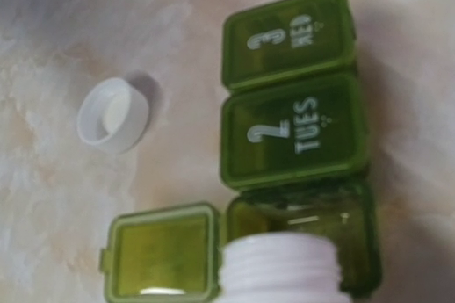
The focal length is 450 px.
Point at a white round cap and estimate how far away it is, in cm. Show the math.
Location: (114, 109)
Endpoints: (97, 148), (129, 84)
Span in pixels = sqrt((129 - 97)^2 + (148 - 84)^2) = 72 px
Actual span: about 2.8 cm
Distance = focal length * actual span / span in pixels = 450 * 2.8 / 72 = 17.5 cm
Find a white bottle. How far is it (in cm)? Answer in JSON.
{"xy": [282, 301], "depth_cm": 7.7}
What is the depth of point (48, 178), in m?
0.189
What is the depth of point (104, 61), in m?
0.203
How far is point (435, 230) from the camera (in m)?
0.115
